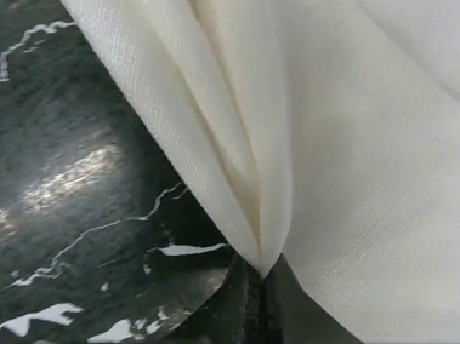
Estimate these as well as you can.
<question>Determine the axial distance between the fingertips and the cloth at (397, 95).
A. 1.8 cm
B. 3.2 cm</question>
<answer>B</answer>
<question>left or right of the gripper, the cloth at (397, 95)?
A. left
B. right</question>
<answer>B</answer>
